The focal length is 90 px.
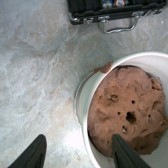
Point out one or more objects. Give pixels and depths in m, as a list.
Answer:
- brown mound (128, 101): 0.196 m
- poker chip case (113, 14): 0.282 m

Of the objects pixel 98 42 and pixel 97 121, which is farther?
pixel 98 42

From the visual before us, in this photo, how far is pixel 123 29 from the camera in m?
0.310

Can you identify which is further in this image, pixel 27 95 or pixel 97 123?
pixel 27 95

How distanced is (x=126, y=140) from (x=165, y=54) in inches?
6.27

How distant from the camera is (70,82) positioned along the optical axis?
297 millimetres

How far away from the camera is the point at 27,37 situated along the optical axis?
0.285m

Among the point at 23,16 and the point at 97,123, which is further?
the point at 23,16

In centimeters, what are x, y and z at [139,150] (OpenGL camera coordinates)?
(11.2, -12.8, -19.8)

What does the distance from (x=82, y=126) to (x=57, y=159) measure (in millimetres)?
243

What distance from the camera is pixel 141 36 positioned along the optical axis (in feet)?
1.060

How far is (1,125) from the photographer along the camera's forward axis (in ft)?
0.896

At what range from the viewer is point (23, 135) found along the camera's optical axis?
0.280 metres

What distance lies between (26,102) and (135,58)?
0.304 m

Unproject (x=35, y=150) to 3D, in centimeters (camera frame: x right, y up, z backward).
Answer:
(-3.8, -4.8, -7.1)

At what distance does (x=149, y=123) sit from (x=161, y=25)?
318 mm

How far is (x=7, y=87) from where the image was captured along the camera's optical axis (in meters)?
0.277

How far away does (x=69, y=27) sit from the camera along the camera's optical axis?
29.9 cm
